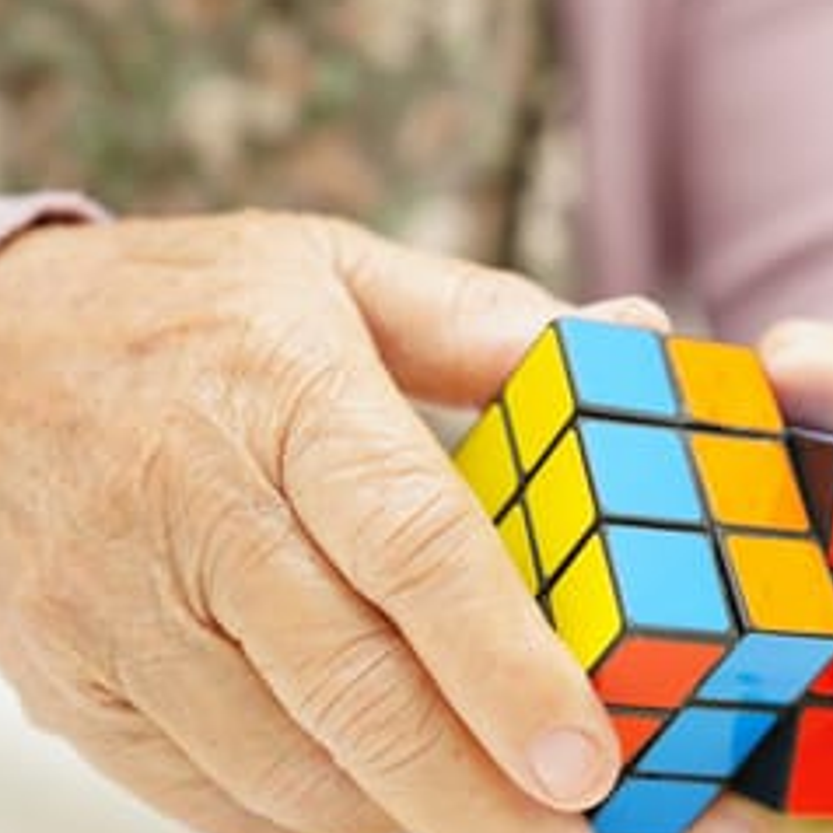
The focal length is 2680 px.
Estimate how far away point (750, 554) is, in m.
0.42
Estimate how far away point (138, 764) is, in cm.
44.2
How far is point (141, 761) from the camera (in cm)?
44.2
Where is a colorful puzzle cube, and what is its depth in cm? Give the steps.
Position in the image: (659, 551)
Endpoints: (593, 323), (729, 778)
Size in pixels = √((729 − 593)² + (778 − 323)²) = 475 px
Physical size ≈ 7.4 cm
Distance from the camera = focal length × physical size ÷ size in pixels = 2680 × 7.4 ÷ 475 = 41.8 cm
